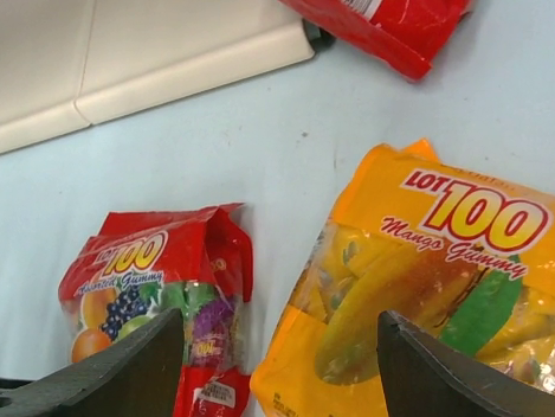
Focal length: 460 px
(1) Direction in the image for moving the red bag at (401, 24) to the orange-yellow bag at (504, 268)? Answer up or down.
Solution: Down
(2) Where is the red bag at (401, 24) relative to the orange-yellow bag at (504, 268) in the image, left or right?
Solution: Left
